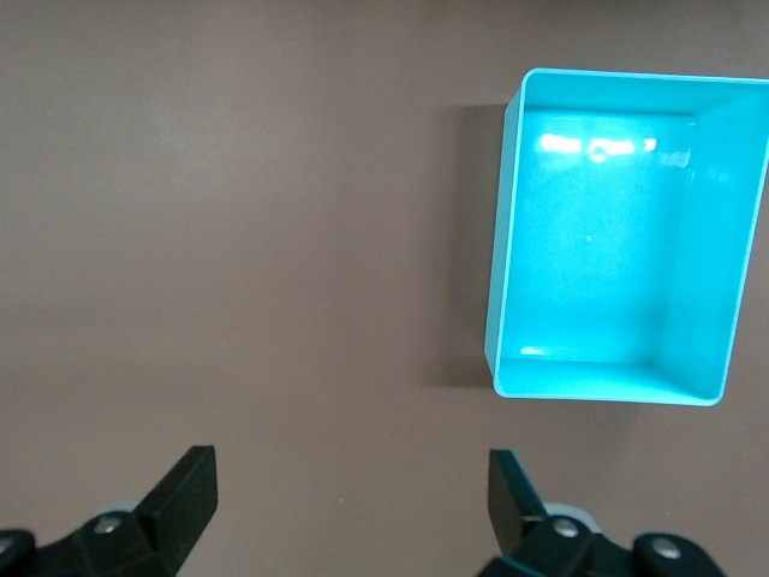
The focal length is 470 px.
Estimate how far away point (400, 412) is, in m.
0.593
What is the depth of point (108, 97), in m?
0.525
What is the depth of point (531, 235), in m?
0.550
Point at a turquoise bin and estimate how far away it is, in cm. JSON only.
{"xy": [631, 179], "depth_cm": 53.7}
